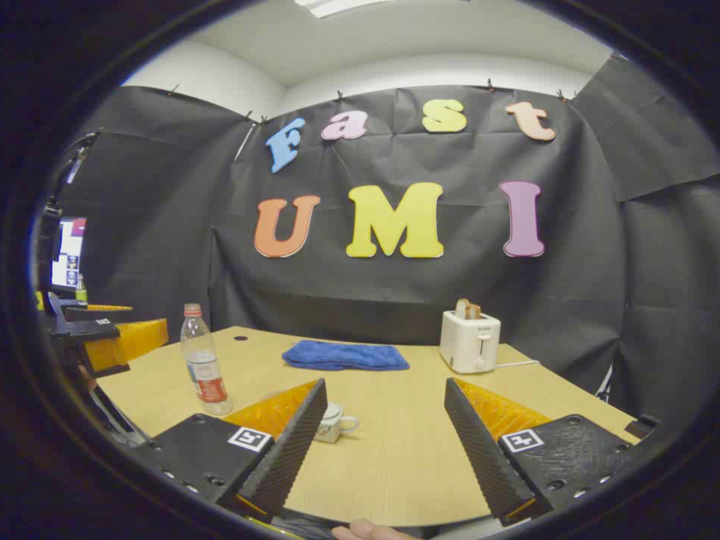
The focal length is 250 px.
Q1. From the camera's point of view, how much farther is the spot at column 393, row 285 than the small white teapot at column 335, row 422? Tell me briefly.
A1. Around 55.7 centimeters deeper.

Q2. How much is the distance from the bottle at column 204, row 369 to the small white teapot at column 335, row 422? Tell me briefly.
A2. I get 23.0 centimeters.

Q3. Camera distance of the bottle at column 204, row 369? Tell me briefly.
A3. The camera is 31.0 centimeters from the bottle at column 204, row 369.

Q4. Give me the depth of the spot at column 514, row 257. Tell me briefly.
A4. That's 72.1 centimeters.

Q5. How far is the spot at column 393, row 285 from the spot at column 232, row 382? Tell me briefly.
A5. It's about 61.2 centimeters.

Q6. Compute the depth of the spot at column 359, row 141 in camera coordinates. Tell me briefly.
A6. 92.8 centimeters.

